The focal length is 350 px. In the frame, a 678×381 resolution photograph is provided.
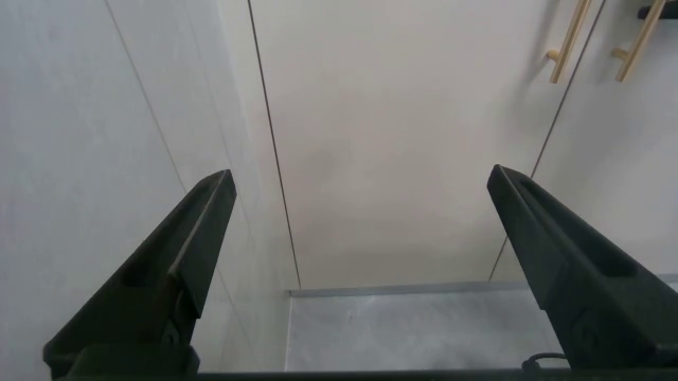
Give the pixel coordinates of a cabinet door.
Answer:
(404, 159)

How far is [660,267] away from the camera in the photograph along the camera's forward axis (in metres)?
0.761
